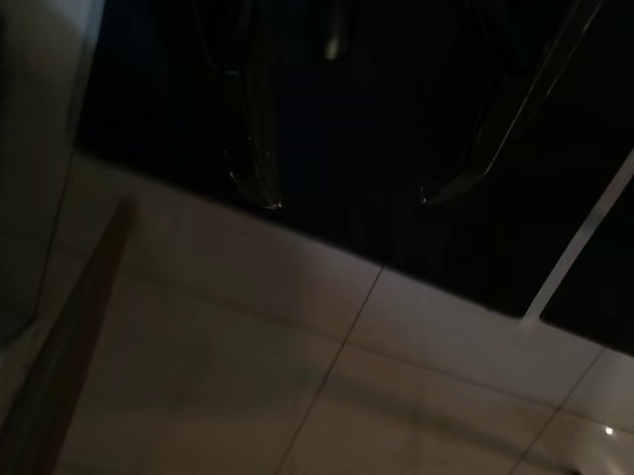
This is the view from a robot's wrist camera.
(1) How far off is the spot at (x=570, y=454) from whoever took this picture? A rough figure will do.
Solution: 83 centimetres
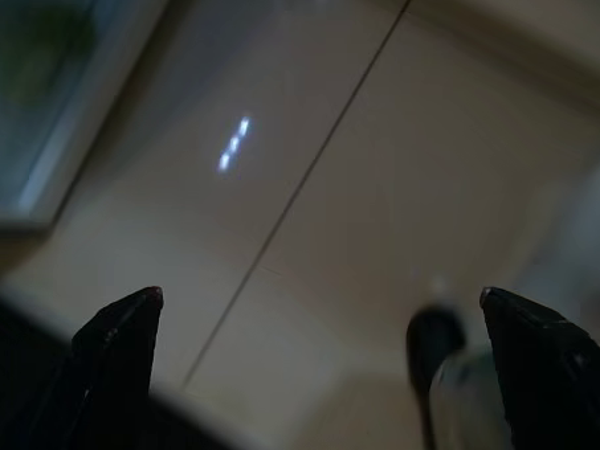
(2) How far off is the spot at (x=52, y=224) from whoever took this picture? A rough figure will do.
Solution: 68 centimetres
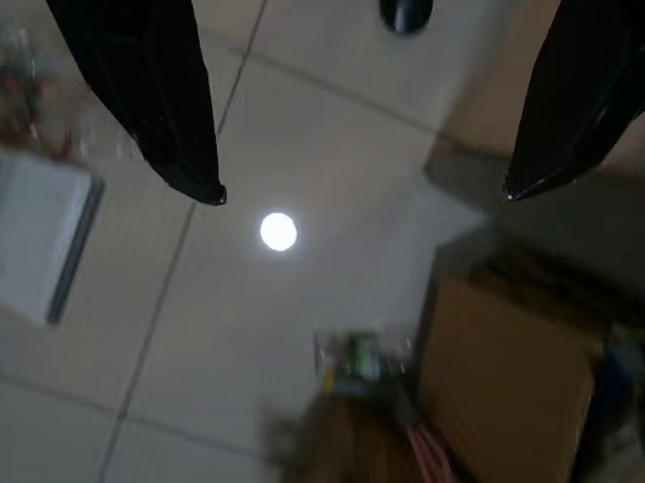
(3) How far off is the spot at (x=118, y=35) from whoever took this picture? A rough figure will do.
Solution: 7 centimetres
